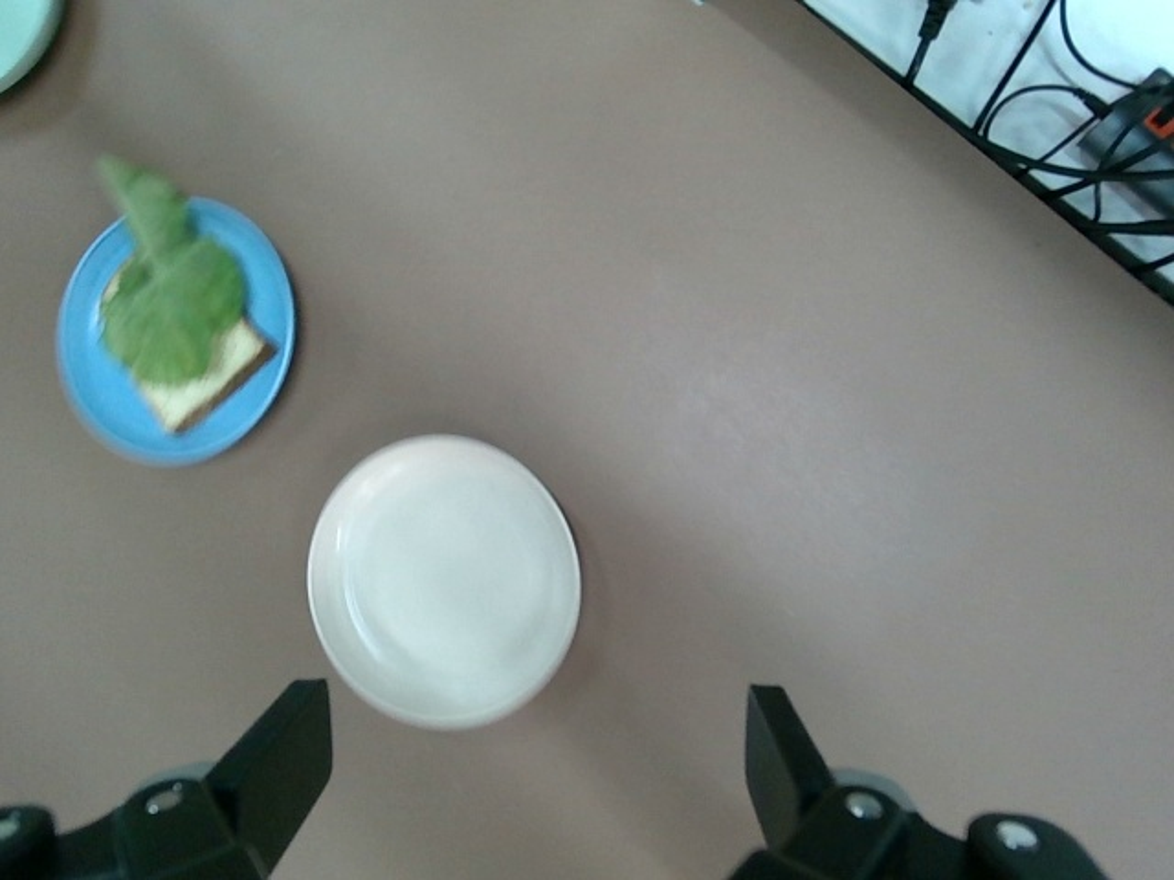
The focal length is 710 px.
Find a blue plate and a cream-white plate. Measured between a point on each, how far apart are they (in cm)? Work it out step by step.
Blue plate: pixel (99, 389), depth ≈ 54.5 cm
Cream-white plate: pixel (443, 576), depth ≈ 50.9 cm
Gap across the image ≈ 30.7 cm
Depth gap = 54.5 - 50.9 = 3.6 cm
Straight-line distance = sqrt(gap across the image^2 + depth gap^2) = sqrt(30.7^2 + 3.6^2) = 30.9 cm
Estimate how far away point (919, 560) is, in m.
0.47
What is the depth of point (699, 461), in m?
0.49
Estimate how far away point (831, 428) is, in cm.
47.7
